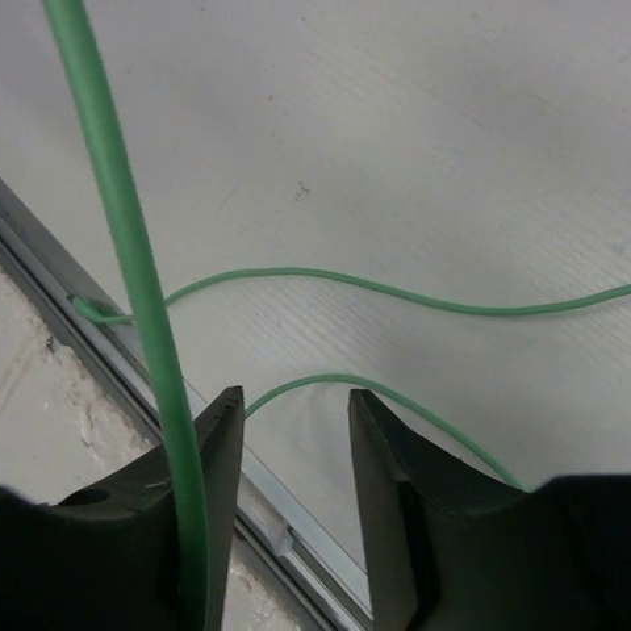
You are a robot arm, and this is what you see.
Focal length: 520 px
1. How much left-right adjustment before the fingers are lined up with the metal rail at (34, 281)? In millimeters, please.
167 millimeters to the left
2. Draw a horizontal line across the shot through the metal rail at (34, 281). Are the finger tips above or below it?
below
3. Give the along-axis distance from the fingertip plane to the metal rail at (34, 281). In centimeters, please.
about 15.5 centimeters
